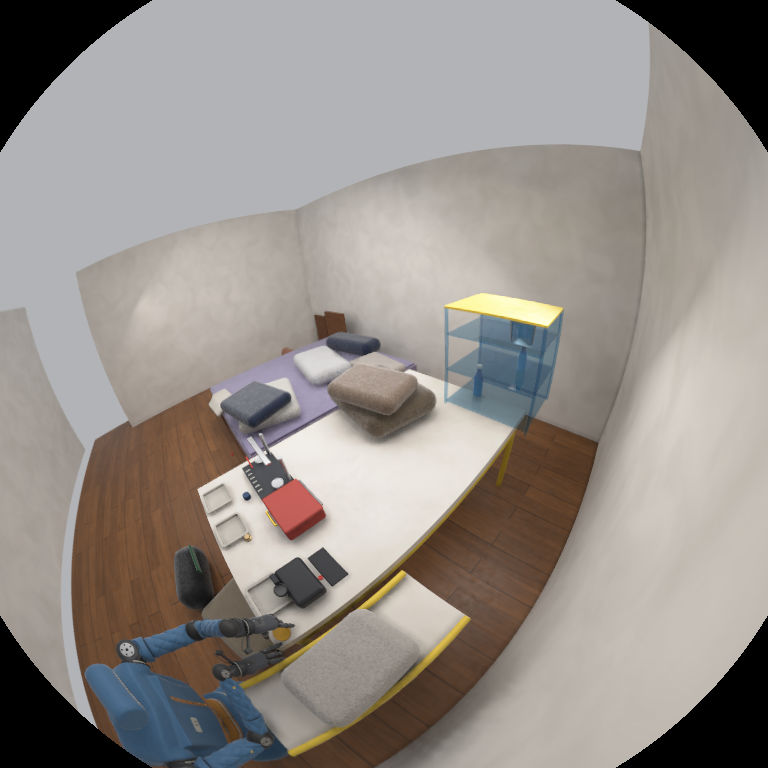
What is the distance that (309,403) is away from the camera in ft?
9.168

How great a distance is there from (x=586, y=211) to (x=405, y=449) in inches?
96.70

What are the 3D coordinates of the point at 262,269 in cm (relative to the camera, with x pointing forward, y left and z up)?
(440.0, 227.5, 214.4)

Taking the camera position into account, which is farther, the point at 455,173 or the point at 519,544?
the point at 455,173

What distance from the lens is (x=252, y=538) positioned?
1.044 meters

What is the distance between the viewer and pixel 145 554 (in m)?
1.444

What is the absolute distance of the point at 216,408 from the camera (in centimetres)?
282.7

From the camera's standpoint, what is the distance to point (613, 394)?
1.978 m

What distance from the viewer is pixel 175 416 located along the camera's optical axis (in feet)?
11.647

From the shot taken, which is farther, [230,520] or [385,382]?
[385,382]

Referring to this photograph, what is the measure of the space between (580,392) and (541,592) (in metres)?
1.936

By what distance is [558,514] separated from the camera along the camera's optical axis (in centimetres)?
169.0

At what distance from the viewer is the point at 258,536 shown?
1.057 meters

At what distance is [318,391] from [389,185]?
275.5 centimetres

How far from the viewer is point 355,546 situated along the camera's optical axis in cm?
101.8

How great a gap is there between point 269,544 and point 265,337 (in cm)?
458.1

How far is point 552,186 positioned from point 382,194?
7.080ft

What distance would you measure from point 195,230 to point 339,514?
15.845 feet

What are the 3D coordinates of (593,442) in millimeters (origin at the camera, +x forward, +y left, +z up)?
(2270, -2272, -635)

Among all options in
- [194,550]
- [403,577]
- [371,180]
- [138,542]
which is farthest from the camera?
[371,180]

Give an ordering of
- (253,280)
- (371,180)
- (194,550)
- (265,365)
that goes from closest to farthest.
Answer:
(194,550) < (371,180) < (265,365) < (253,280)

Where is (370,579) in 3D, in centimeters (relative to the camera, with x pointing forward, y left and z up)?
(87.5, 5.3, -77.4)

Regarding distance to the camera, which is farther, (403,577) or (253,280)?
(253,280)
